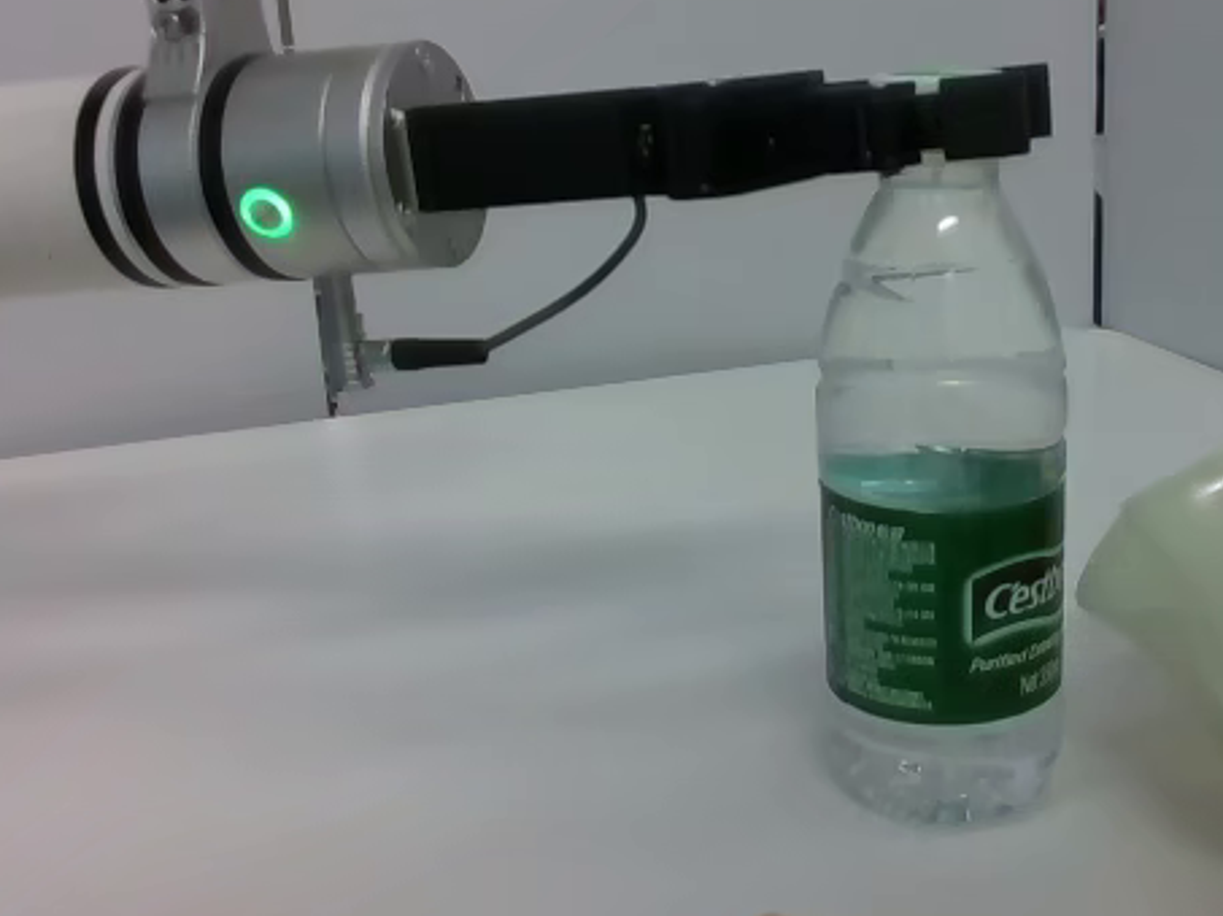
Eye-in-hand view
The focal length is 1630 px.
Would a 100 millimeters slot accommodate the bottle at [946, 387] widthwise?
yes

Need to know how long the bottle at [946, 387] is before moving on. Reply in plain English.
158 millimeters end to end.

